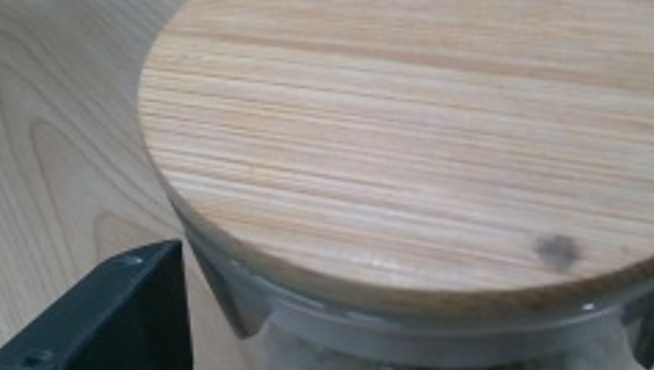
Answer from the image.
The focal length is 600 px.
Prompt: The spot at pixel [81, 156] is how far from the camera in inches? Round it.
Response: approximately 8 inches

Prompt: I want to know how far the spot at pixel [310, 75] is from the camera. [inches] Round it.
Response: approximately 3 inches

Prompt: How far does the spot at pixel [175, 189] sit from the spot at pixel [591, 136] in inches? Round it.
Response: approximately 2 inches

Prompt: Tell me how far into the scene the spot at pixel [338, 53] sits, measured from the camera. [inches] Round it.
Response: approximately 3 inches

Prompt: The spot at pixel [84, 357] is how far from the spot at pixel [338, 53] in inches? Round it.
Response: approximately 2 inches

Prompt: If you stretched a string from the spot at pixel [81, 156] straight to the spot at pixel [310, 75], how long would it be in inches? Round it.
Response: approximately 5 inches

